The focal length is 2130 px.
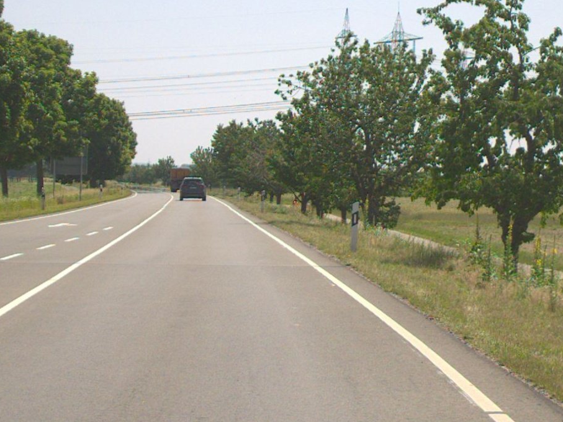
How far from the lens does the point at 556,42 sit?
41.6 m

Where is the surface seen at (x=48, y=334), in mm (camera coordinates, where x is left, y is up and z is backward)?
(2218, -1163, -20253)

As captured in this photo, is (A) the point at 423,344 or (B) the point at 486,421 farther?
(A) the point at 423,344

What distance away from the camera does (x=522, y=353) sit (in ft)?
58.9

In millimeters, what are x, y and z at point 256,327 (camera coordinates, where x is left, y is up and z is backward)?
(255, -1162, -21232)

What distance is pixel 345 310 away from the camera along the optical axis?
24.2 metres

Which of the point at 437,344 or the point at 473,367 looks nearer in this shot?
the point at 473,367

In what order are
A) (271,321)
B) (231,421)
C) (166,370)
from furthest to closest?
(271,321) → (166,370) → (231,421)

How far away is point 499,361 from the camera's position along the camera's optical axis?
17.8 m

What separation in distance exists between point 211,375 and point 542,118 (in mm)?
23934

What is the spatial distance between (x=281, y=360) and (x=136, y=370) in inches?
59.8

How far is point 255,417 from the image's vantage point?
13419 mm

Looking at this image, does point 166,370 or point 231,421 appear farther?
point 166,370

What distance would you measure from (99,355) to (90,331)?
103 inches

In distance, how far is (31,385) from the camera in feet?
50.3

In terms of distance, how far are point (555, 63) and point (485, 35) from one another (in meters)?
2.85

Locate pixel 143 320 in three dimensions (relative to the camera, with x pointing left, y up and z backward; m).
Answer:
(1.45, -1.14, -22.20)

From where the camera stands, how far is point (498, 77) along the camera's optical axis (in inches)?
1614

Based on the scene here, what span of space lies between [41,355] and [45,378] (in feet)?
6.43

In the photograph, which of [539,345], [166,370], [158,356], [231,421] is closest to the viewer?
[231,421]

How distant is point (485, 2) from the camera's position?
4101 cm

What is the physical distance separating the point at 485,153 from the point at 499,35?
2275 millimetres

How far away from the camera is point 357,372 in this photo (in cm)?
1666
